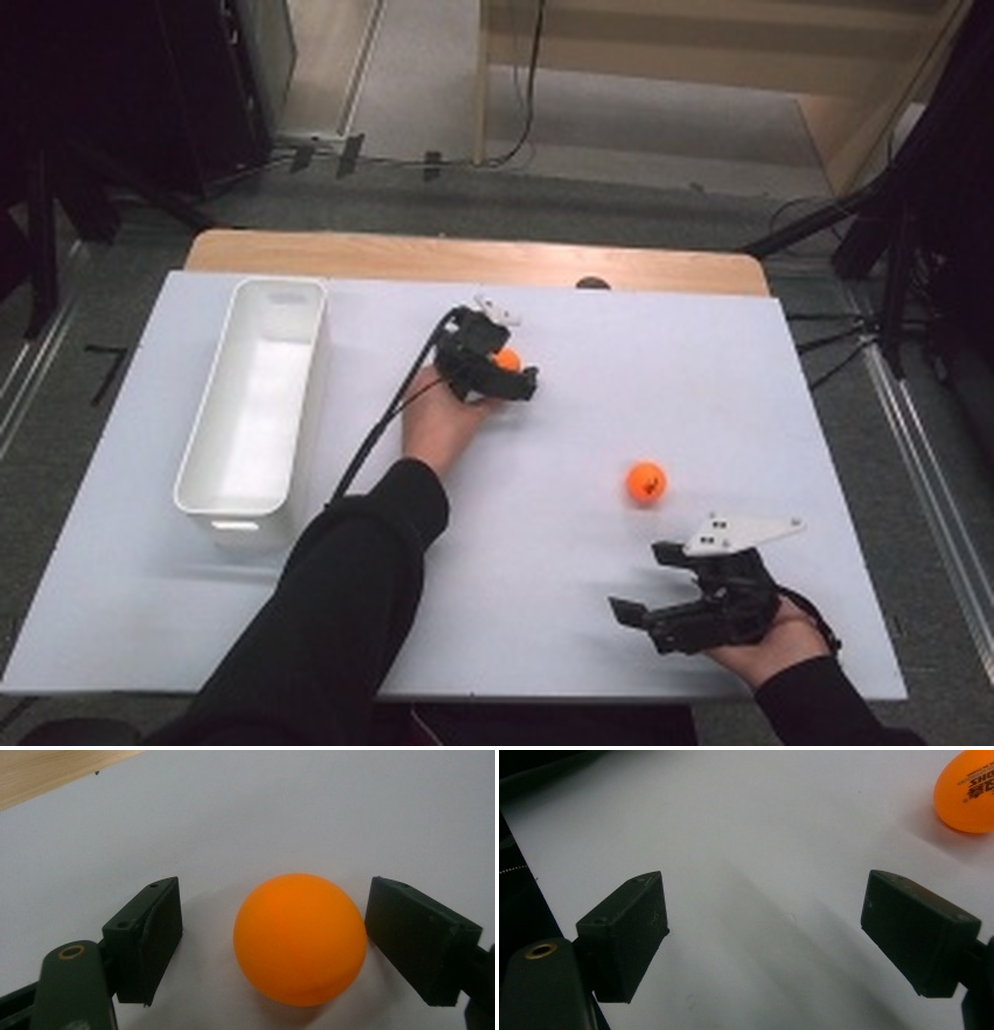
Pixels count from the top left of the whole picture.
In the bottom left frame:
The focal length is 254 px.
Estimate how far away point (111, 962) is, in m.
0.063
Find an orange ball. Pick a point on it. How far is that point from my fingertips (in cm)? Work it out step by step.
Where the fingertips would meet: pixel (270, 894), depth: about 11.2 cm
Orange ball: pixel (300, 940), depth: about 6.8 cm
Forward = object depth - fingertip depth = 6.8 - 11.2 = -4.4 cm
Right of the fingertips: about 0.4 cm
Down from the fingertips: about 1.2 cm
Straight-line distance = sqrt(forward^2 + right^2 + down^2) = sqrt((-4.4)^2 + 0.4^2 + 1.2^2) = 4.6 cm
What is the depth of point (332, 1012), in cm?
8.9
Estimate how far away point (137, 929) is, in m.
0.064
